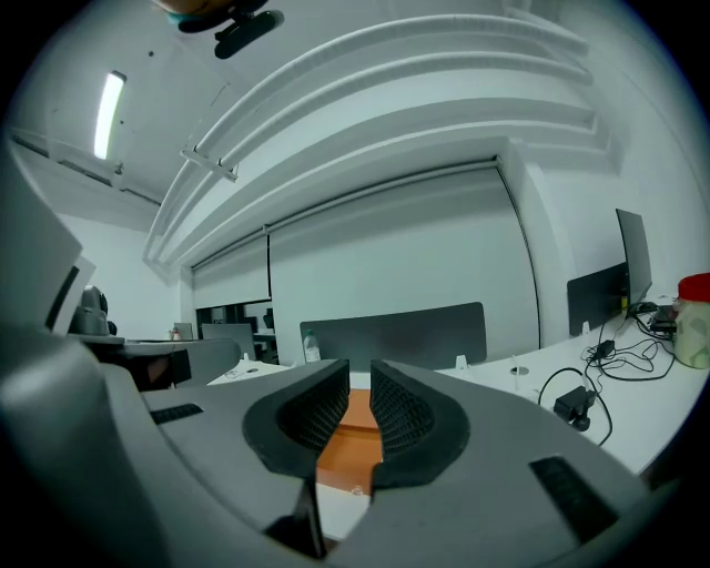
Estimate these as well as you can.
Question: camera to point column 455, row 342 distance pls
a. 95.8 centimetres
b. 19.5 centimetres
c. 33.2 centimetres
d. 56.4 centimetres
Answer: d.

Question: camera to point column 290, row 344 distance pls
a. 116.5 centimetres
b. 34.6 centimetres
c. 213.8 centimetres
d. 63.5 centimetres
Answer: a.

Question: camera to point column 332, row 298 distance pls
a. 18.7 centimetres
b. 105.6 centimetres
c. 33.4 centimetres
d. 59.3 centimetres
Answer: b.

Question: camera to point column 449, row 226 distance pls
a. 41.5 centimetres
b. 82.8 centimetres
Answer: b.

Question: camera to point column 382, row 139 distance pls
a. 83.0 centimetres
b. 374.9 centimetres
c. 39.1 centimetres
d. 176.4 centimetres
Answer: a.

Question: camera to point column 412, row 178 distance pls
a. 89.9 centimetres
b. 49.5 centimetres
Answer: a.

